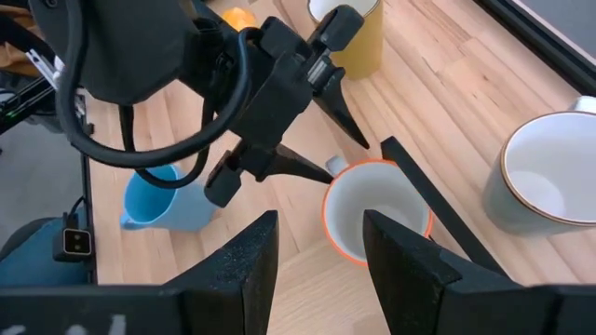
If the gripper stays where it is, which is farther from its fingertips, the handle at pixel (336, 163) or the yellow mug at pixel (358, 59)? yellow mug
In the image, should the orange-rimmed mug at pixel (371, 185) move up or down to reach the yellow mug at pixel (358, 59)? up
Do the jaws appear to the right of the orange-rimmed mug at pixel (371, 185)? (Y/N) N
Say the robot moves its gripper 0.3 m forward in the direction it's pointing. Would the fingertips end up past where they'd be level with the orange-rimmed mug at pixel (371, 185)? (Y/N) Y
